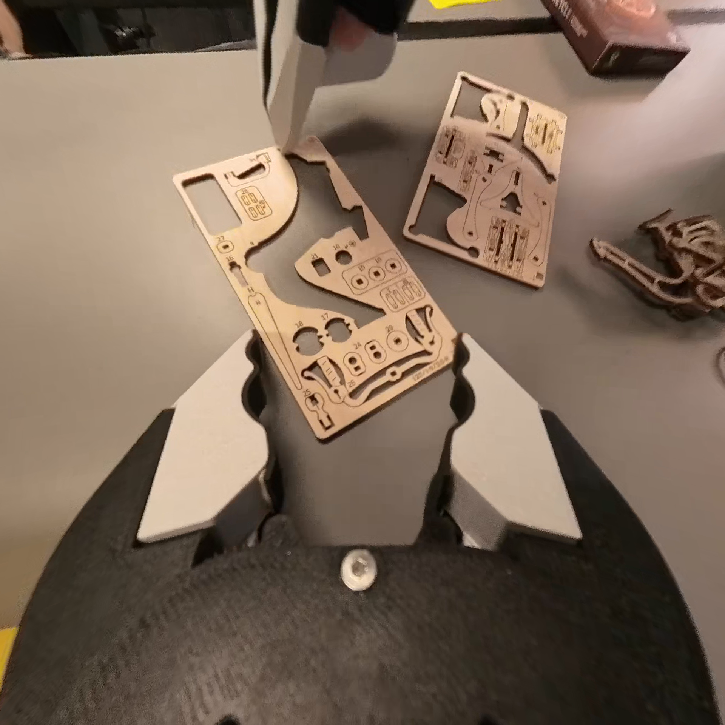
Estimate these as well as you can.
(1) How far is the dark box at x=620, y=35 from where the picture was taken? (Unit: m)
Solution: roughly 0.246 metres
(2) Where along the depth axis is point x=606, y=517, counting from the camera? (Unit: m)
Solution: roughly 0.062 metres
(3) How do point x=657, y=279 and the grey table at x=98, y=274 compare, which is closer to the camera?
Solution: the grey table at x=98, y=274
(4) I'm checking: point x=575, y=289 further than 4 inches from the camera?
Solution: yes
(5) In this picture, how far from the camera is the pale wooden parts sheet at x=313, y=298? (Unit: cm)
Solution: roughly 16.0 centimetres
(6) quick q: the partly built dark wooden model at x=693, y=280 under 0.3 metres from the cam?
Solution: yes
